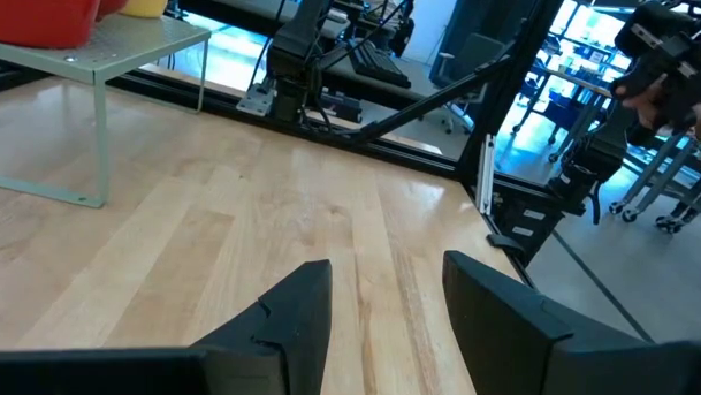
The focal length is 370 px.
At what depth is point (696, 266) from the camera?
3.069 metres

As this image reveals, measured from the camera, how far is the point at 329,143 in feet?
2.213

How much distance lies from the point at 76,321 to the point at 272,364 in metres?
0.276

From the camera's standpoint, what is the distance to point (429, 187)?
2.159 ft

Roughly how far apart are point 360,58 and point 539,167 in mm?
3204

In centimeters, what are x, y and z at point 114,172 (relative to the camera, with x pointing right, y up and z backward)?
(-26.5, 2.8, -41.5)

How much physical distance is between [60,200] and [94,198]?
2.7 cm

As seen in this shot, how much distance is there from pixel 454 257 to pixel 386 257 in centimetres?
33.9

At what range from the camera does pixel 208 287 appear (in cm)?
31.8

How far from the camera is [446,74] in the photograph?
333.6 centimetres

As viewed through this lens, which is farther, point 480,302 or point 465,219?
point 465,219

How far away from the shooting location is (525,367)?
0.064 metres

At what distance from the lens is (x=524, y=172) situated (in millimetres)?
3298

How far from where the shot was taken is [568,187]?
0.759 meters

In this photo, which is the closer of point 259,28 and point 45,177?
point 45,177

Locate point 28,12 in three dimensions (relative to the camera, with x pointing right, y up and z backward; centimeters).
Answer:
(-24.2, 13.9, -27.7)

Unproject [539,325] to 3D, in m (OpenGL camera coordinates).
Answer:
(0.032, -0.022, -0.063)

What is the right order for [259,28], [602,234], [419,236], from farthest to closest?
[602,234] → [259,28] → [419,236]

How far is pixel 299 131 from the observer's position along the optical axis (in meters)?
0.662

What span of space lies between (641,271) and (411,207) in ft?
9.687

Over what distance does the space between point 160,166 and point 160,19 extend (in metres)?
0.227

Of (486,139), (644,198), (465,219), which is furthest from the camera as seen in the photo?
(644,198)

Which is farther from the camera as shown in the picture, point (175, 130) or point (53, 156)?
point (175, 130)
